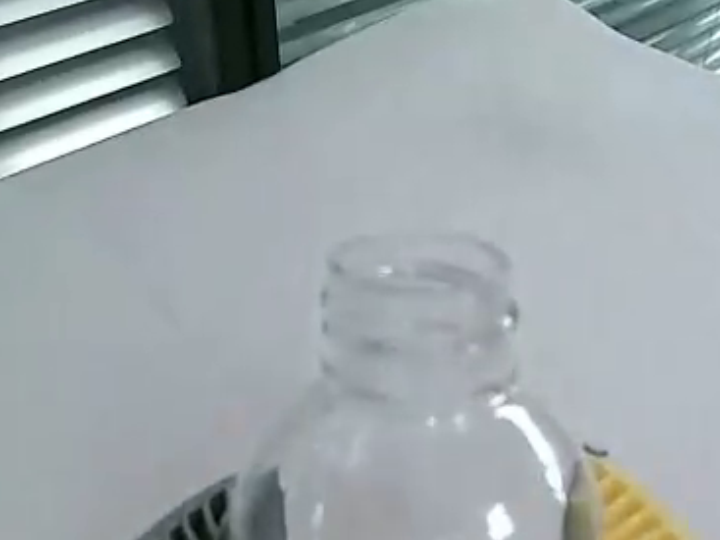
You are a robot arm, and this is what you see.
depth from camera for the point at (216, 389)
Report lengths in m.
0.289 metres.
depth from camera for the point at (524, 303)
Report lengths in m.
0.319 metres.
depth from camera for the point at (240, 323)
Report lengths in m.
0.314 metres.
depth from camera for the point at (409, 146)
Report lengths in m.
0.399 metres.
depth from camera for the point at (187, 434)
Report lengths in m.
0.275 metres.
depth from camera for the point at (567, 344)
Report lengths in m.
0.303 metres.
